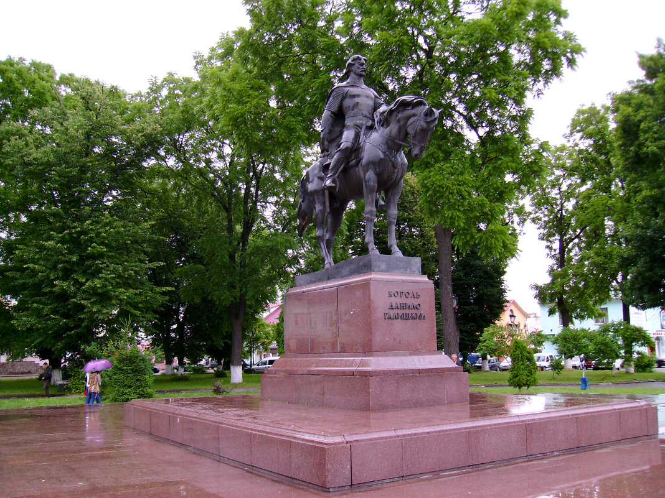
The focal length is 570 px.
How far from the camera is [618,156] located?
103 ft

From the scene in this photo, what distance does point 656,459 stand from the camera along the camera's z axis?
6695 mm

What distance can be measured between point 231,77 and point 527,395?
1758 centimetres

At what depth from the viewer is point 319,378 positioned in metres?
9.44

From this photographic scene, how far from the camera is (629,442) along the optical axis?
7953 millimetres

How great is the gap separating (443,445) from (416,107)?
19.5 feet

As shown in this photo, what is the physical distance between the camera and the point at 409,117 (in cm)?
990

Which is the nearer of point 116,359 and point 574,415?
point 574,415

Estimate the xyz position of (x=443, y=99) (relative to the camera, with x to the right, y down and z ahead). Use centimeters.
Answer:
(398, -540, 2039)

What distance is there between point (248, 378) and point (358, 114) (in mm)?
30916

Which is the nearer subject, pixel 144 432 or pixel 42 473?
pixel 42 473

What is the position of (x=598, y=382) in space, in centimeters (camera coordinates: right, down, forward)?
(1399, 702, 2984)

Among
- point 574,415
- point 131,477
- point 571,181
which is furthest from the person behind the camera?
point 571,181

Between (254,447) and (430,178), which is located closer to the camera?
(254,447)

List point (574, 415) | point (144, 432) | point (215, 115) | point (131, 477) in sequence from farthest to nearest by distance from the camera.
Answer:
point (215, 115) > point (144, 432) > point (574, 415) > point (131, 477)

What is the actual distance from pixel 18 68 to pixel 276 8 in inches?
759

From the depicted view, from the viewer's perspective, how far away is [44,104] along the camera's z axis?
32.7 m

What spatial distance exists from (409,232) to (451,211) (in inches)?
911

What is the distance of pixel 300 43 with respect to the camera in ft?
73.7

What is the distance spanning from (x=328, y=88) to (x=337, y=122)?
9.86 m

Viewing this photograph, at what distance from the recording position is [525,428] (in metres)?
6.73

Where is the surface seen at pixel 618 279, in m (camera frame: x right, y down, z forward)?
(18.89, 2.01, 37.41)

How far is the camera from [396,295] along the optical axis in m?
9.41
